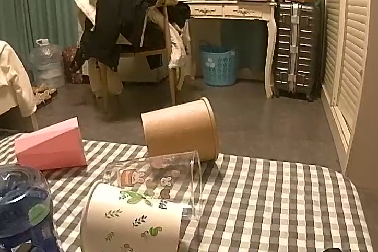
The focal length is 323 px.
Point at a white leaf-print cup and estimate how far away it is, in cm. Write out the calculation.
Location: (132, 225)
Edge pixels: (82, 218), (179, 233)
Size in the image = √((179 - 82)² + (233 - 218)²) = 98 px
Real size ≈ 8.1 cm
Distance = focal length · real size / size in the image = 323 · 8.1 / 98 = 26.7 cm
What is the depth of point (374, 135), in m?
1.115
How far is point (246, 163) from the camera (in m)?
0.439
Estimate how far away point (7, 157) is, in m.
0.466
